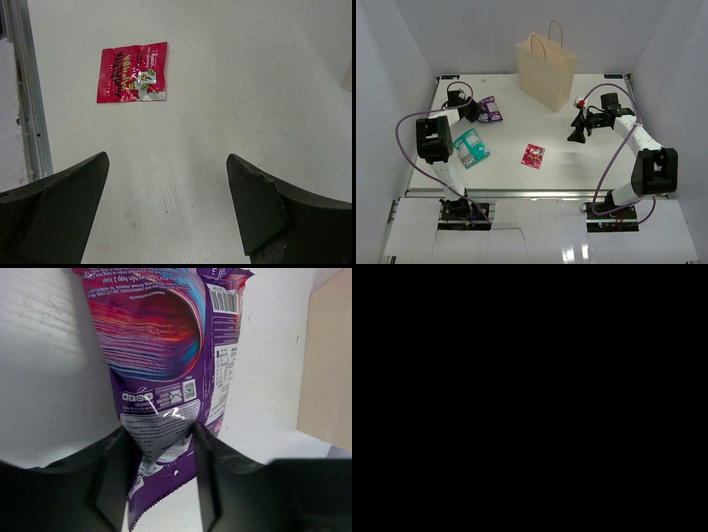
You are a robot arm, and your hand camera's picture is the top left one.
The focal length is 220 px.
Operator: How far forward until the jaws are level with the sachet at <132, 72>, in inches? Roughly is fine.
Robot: approx. 7 in
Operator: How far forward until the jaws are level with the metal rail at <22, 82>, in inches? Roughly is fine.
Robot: approx. 9 in
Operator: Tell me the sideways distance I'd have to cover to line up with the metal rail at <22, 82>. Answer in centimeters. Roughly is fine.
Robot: left: 26 cm
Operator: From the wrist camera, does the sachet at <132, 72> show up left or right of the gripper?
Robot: left
